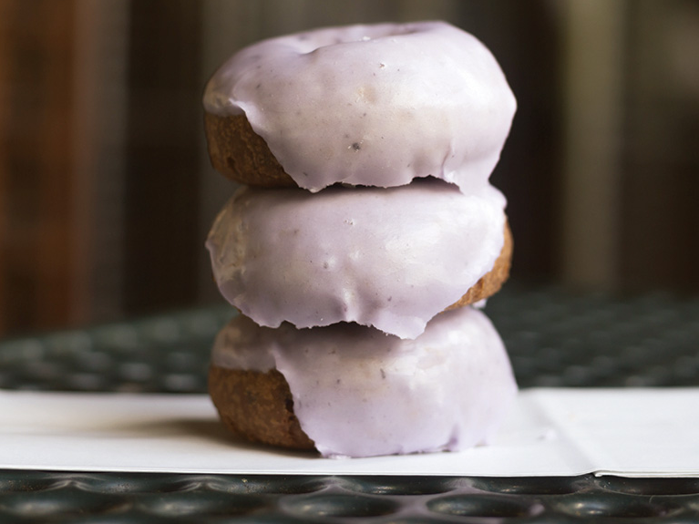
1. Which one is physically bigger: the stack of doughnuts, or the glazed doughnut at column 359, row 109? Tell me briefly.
The stack of doughnuts is bigger.
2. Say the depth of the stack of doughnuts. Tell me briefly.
It's roughly 16.4 in from the lens.
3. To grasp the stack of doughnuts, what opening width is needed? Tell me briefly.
About 3.3 in across.
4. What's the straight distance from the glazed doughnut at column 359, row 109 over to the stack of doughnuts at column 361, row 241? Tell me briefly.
Looks like 1.4 in.
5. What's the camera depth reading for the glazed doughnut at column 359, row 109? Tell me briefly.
Estimated at 16.4 in.
